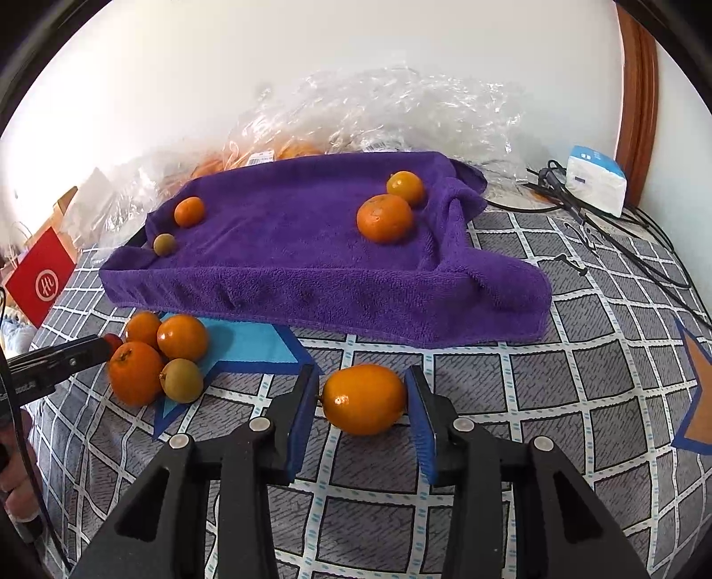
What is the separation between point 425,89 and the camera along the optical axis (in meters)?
0.272

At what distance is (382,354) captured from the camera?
0.144m

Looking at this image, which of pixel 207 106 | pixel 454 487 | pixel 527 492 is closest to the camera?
pixel 527 492

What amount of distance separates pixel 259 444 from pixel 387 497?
0.204 feet

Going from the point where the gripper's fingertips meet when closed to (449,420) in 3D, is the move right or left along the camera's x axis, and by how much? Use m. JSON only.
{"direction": "right", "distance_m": 0.027}

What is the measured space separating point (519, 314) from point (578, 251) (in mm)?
121

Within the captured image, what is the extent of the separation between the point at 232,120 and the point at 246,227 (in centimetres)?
32.7

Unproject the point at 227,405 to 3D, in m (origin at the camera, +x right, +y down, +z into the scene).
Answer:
(-0.073, 0.056, 0.129)

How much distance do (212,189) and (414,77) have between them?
32.7cm

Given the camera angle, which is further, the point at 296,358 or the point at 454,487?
the point at 296,358

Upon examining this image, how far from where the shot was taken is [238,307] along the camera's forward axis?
0.160 metres

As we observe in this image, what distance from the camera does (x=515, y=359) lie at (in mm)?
129

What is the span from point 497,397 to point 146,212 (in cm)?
46.8

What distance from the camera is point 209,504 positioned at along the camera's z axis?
0.089 metres

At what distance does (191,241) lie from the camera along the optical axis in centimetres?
24.6

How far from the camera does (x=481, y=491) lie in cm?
4.9

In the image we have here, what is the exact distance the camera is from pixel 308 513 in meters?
0.089

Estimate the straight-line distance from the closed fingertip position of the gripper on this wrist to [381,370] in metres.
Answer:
0.021

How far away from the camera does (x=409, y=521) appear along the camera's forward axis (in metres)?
0.084

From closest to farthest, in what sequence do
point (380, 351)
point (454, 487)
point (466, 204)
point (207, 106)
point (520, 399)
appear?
point (454, 487) < point (520, 399) < point (380, 351) < point (466, 204) < point (207, 106)

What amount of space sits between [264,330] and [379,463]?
0.104m

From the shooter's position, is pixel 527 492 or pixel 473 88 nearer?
pixel 527 492

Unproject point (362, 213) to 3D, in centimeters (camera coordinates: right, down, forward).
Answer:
(0.1, -6.6, 19.4)

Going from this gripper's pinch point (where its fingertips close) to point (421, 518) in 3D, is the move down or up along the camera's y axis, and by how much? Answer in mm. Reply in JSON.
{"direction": "down", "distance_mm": 51}

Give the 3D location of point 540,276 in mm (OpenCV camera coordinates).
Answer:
(100, -15, 129)

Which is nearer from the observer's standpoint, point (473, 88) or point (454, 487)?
point (454, 487)

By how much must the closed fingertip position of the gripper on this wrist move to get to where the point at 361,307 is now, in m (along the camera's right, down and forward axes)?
(-0.001, -0.034, 0.012)
